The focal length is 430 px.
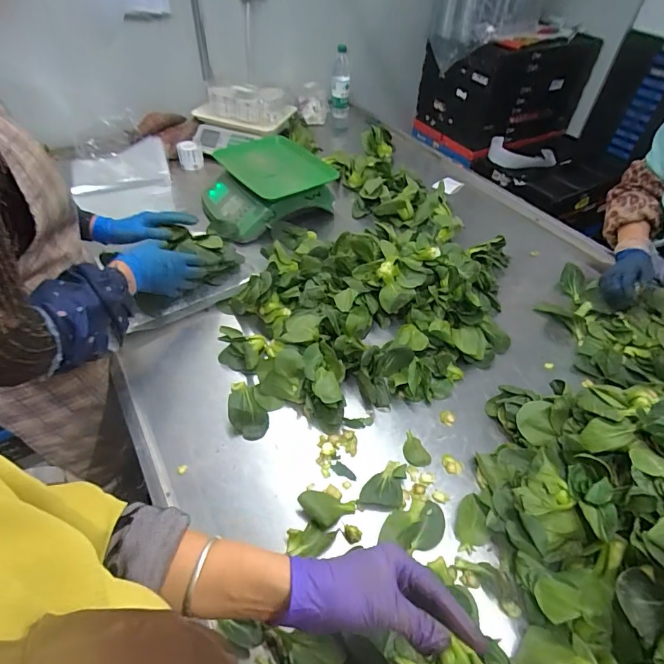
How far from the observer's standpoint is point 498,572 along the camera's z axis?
0.547 m

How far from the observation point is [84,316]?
0.556 meters

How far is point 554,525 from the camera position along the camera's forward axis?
0.521m

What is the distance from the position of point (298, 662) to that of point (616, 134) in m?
2.237

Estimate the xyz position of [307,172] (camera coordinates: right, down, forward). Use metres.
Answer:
(-0.058, -0.381, 1.015)

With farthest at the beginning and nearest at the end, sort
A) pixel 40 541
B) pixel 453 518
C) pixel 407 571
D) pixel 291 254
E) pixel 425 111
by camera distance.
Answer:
pixel 425 111
pixel 291 254
pixel 453 518
pixel 407 571
pixel 40 541

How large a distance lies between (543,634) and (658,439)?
0.848ft

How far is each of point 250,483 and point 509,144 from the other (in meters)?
1.814

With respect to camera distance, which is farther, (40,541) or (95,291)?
(95,291)

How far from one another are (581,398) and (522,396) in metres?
0.096

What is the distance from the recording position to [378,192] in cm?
113.4

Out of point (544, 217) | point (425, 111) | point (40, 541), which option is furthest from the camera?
point (425, 111)

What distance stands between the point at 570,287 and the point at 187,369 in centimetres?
81.8

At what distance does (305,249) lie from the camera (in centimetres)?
95.0

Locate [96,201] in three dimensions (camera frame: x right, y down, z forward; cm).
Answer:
(-60.0, -33.1, 108.2)

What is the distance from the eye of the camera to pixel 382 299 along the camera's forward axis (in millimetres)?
827

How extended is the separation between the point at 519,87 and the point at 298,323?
151.0cm

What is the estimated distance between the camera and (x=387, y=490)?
0.602 metres

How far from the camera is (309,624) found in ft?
1.124

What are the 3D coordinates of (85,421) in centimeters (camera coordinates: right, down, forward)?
(-42.2, 15.4, 72.9)

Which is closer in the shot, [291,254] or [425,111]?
[291,254]

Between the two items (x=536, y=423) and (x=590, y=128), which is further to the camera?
(x=590, y=128)

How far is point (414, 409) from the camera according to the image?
713mm
